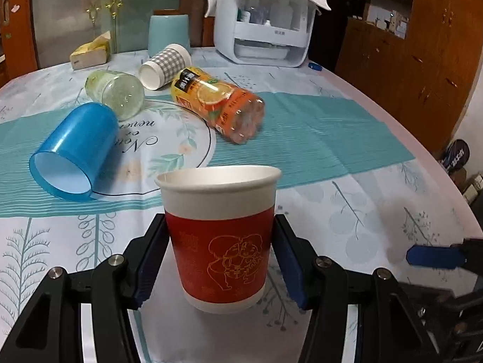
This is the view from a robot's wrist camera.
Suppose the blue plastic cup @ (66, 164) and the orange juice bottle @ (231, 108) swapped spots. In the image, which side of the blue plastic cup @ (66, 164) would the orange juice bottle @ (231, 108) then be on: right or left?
left
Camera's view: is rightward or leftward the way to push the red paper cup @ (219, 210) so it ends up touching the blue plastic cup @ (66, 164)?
leftward
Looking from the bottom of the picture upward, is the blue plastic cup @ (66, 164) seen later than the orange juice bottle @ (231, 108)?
no
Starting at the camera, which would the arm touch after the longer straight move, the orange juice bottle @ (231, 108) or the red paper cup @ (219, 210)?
the orange juice bottle
